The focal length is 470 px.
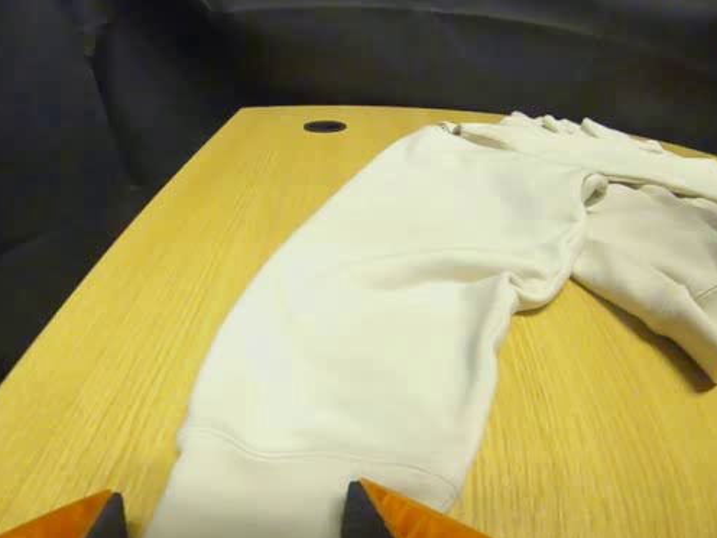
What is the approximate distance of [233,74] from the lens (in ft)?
2.136

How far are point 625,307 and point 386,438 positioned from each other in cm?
17.1

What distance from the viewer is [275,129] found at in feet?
1.819

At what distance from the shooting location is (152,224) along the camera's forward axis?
324 mm

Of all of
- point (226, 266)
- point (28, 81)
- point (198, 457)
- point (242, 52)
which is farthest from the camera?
point (242, 52)

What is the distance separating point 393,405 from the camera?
17.5 cm

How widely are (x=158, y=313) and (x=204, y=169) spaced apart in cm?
24.3

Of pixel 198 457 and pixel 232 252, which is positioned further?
pixel 232 252

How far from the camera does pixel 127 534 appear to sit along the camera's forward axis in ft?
0.380

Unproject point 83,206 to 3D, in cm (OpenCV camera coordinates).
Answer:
(-43.0, -12.5, 63.9)

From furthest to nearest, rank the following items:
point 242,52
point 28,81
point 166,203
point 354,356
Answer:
point 242,52
point 28,81
point 166,203
point 354,356

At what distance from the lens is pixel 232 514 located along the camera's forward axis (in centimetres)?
12.7

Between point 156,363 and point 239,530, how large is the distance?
0.106 m

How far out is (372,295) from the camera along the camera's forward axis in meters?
0.232

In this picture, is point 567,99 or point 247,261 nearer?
point 247,261

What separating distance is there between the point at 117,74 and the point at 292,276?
0.615 meters

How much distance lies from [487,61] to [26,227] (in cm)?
75.7

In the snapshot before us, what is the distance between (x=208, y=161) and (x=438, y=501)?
16.59 inches

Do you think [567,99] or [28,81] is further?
[567,99]

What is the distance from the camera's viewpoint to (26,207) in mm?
555

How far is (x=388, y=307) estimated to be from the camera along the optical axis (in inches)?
8.87

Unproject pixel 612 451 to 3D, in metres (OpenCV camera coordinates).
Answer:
(0.113, 0.080, 0.160)

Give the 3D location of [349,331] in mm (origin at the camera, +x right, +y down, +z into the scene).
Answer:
(-4, 32, 209)
